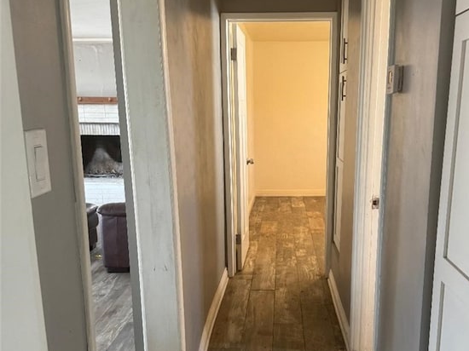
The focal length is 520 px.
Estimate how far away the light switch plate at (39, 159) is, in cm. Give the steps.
Edge pixels: (34, 130), (41, 195)
Real size ≈ 12.3 cm
Size in the image = √((41 - 34)² + (195 - 130)²) = 65 px
Depth = focal length · real size / size in the image = 520 · 12.3 / 65 = 98.4 cm
